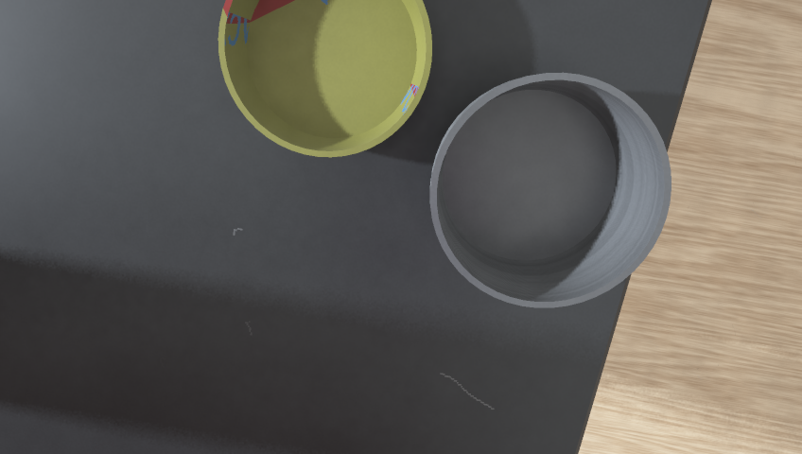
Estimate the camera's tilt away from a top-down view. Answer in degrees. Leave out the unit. 14
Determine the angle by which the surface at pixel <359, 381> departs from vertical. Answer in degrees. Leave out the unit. 90
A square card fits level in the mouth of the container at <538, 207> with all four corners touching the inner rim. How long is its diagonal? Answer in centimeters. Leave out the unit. 5.8
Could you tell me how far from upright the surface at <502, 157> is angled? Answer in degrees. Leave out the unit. 90
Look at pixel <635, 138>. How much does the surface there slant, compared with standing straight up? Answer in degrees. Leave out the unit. 4
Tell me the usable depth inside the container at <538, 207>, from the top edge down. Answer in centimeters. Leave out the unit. 2.9
